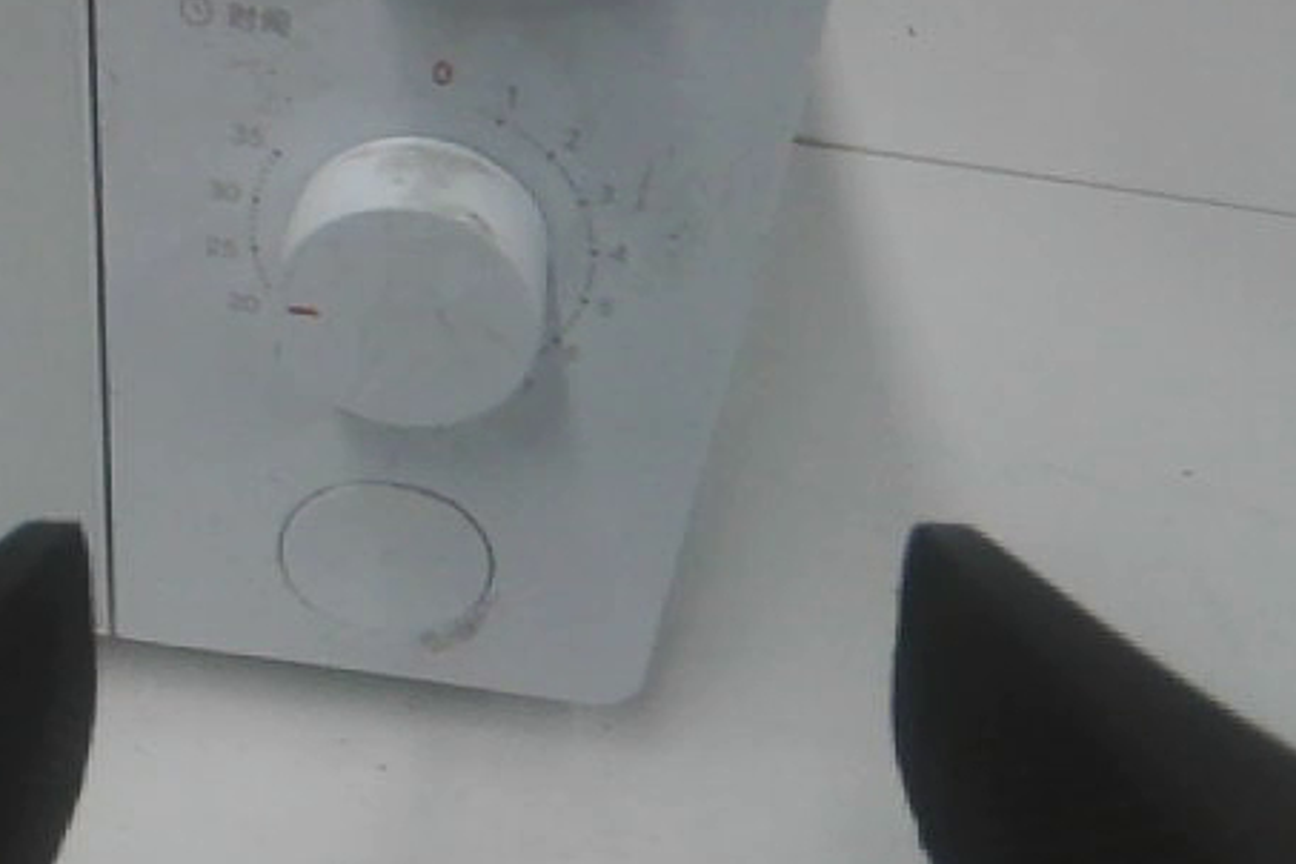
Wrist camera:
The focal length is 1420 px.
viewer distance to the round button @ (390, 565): 9.4 inches
